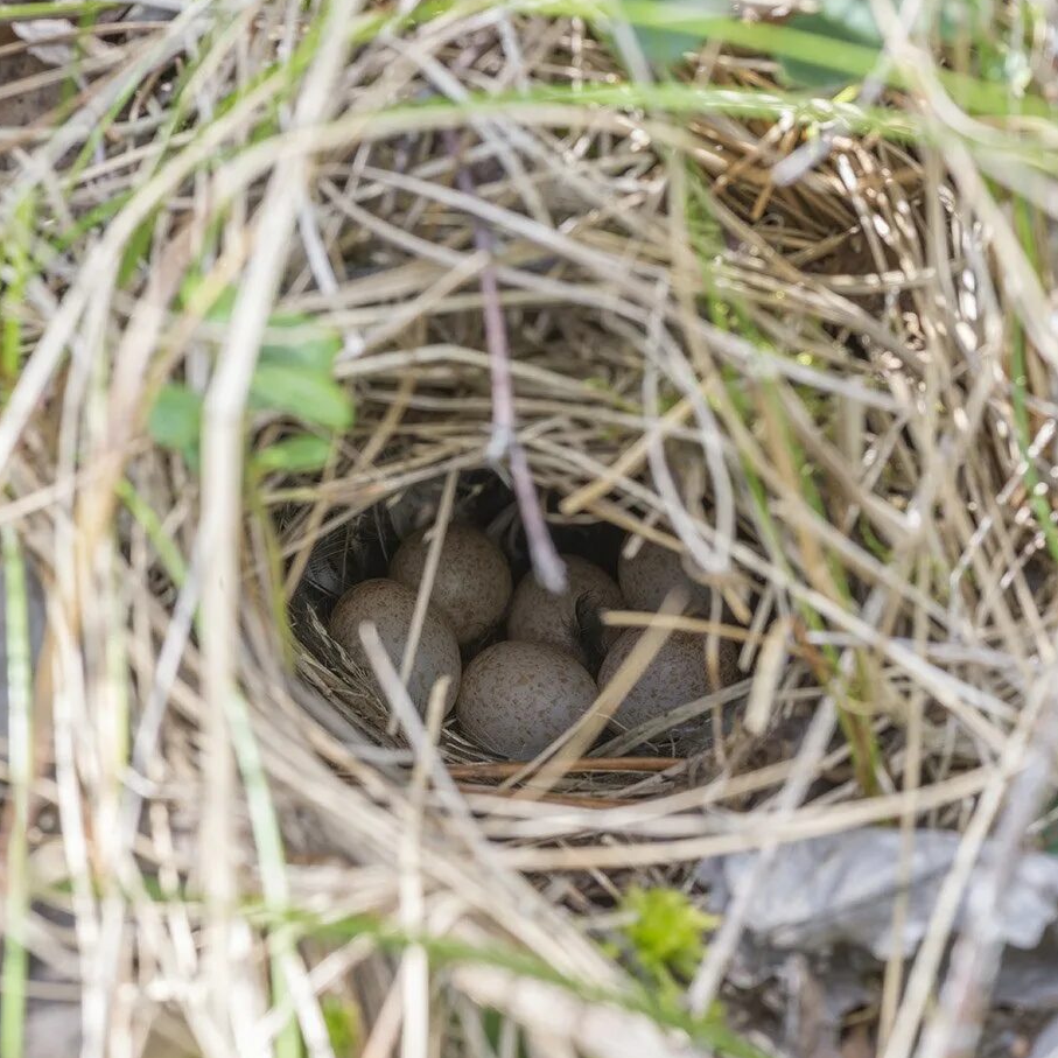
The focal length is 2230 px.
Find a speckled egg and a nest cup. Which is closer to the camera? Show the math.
Speckled egg: pixel (523, 698), depth ≈ 35.0 cm
Nest cup: pixel (508, 531), depth ≈ 39.4 cm
Comparison: 35.0 < 39.4
Closer to the camera: speckled egg
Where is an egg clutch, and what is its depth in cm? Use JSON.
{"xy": [525, 638], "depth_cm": 37.5}
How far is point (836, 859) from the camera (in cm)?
25.0
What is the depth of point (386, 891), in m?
0.238
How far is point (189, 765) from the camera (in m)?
0.245
